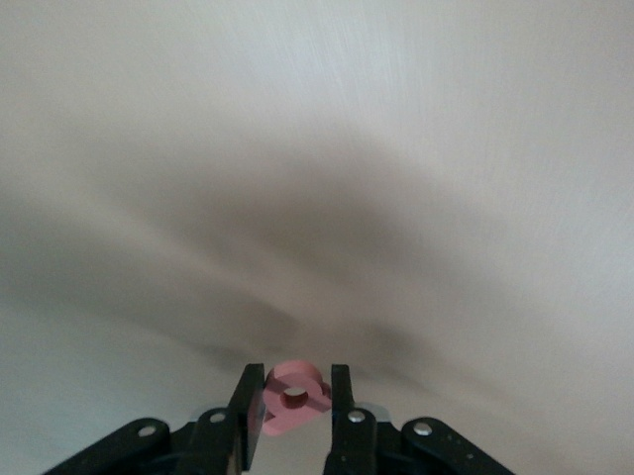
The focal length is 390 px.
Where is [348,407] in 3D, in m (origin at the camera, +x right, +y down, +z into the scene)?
(0.009, 0.053, 0.124)

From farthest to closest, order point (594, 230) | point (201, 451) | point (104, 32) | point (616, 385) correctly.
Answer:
point (616, 385), point (594, 230), point (104, 32), point (201, 451)

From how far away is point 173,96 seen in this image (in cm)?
14.8

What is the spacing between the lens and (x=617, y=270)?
170 millimetres

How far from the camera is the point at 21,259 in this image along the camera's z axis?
0.551ft

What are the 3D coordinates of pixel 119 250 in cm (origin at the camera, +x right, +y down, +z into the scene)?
(-8.8, 0.4, 16.7)

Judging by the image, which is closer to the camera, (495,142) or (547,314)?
(495,142)

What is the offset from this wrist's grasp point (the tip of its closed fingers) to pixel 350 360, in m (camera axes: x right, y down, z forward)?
(0.025, -0.005, 0.020)

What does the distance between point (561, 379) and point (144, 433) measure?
18.7cm

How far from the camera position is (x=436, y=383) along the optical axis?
18.8 cm

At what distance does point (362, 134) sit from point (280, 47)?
1.74 inches

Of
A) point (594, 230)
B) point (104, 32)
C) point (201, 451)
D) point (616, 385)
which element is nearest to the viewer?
point (201, 451)

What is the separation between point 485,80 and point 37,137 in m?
0.18

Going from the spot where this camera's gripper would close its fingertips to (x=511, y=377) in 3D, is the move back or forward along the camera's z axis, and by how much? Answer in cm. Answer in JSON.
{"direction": "forward", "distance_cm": 2.3}

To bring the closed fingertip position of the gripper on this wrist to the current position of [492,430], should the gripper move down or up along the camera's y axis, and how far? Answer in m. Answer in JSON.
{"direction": "down", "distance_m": 0.036}

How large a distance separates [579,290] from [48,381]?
25.7cm

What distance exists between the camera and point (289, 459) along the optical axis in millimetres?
202

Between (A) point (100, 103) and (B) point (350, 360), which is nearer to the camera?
(A) point (100, 103)

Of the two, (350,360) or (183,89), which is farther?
(350,360)

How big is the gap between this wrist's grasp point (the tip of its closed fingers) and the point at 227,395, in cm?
4.7

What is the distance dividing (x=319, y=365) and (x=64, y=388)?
127 millimetres

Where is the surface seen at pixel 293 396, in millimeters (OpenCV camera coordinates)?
(-11, 65, 161)

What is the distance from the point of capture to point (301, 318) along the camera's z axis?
17.7 cm

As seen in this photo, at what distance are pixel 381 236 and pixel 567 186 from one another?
0.08m

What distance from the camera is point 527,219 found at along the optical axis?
0.16 metres

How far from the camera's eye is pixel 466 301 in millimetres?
174

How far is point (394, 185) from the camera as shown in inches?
6.24
